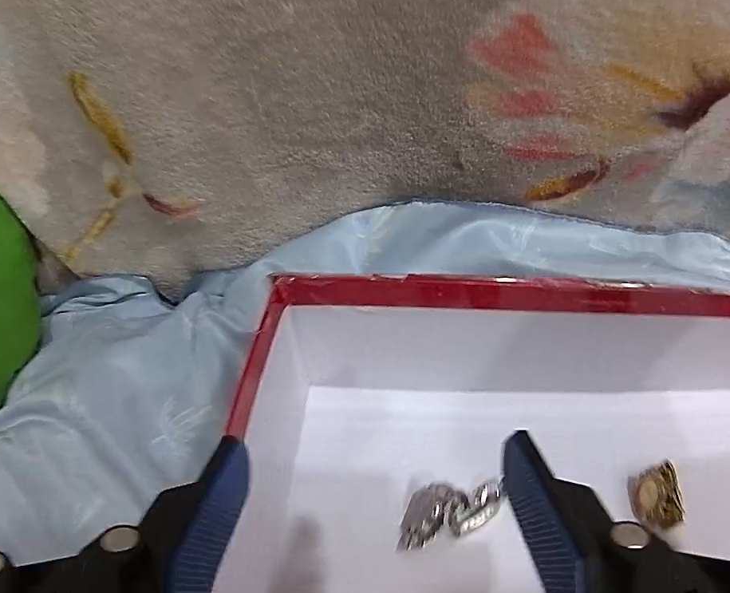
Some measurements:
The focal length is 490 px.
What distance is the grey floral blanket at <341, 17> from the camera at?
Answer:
about 214mm
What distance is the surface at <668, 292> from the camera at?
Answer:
about 210mm
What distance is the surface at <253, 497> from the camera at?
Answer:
about 188mm
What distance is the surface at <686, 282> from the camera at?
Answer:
about 276mm
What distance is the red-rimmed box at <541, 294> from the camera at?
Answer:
about 220mm
